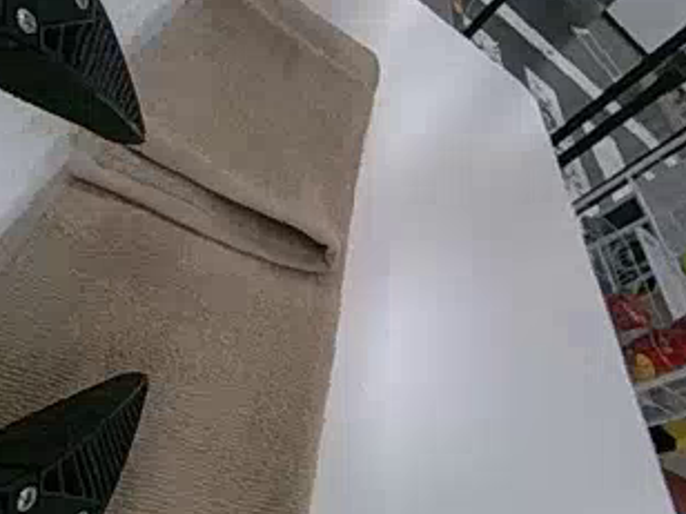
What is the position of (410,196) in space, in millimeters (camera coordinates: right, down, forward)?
(58, -52, 421)

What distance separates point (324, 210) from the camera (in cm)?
30.7

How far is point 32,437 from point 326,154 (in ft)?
0.84

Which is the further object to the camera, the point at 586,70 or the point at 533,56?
the point at 586,70

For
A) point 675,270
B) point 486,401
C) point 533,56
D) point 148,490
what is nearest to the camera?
point 148,490

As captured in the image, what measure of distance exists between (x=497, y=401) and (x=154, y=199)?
0.865ft

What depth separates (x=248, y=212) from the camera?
0.28 m

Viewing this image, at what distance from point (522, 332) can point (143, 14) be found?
1.260 ft

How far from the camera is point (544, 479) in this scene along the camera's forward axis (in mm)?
330

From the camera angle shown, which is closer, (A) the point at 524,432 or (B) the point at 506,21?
(A) the point at 524,432

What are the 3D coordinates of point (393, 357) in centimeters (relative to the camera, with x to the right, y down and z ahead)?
(3.1, 6.3, 30.7)

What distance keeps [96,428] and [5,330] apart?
0.223ft

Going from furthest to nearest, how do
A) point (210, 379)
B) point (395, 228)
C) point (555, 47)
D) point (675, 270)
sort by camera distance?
point (555, 47)
point (675, 270)
point (395, 228)
point (210, 379)

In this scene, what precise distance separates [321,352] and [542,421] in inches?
7.87

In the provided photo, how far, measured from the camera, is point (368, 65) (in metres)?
0.44

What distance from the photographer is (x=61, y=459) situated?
13.1 centimetres

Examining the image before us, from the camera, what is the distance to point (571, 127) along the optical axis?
6.571 ft

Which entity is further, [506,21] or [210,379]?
[506,21]

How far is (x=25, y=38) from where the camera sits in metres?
0.12

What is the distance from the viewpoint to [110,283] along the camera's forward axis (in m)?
0.22

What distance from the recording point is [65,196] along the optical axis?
22.7 centimetres

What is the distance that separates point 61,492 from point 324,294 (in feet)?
0.57

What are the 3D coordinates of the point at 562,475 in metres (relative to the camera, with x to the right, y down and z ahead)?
(0.155, 0.155, 0.343)
